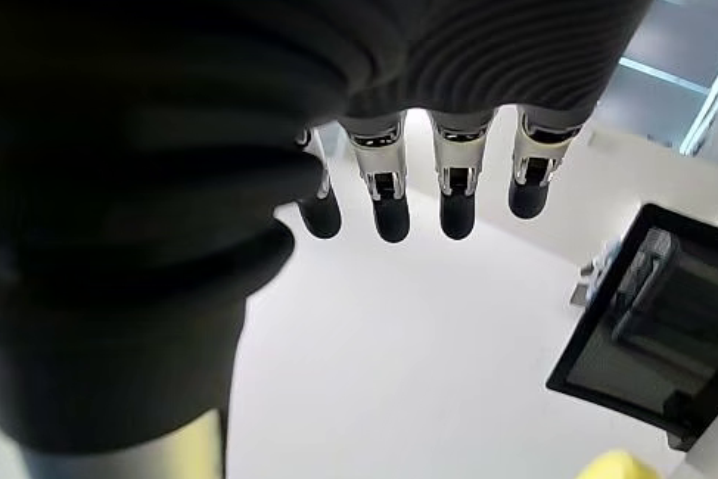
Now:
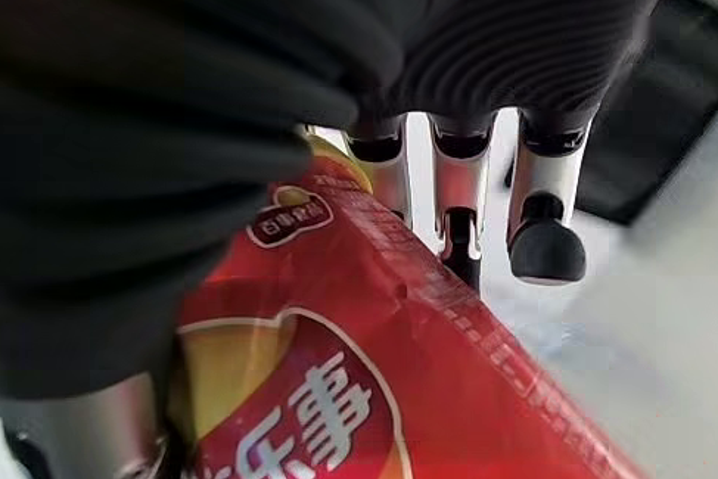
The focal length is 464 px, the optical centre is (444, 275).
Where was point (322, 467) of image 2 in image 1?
out of view
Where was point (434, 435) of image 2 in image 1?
out of view
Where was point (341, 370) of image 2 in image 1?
out of view
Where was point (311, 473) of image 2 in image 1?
out of view
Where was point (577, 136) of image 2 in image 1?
on the gripper
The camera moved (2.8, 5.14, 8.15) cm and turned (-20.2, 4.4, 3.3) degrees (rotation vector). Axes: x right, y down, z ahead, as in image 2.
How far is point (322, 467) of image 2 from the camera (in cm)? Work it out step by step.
In image 1: out of view, so can't triangulate
Estimated depth ≈ 7.3 cm
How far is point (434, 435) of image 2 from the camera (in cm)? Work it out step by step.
In image 1: out of view, so can't triangulate
Estimated depth ≈ 7.0 cm
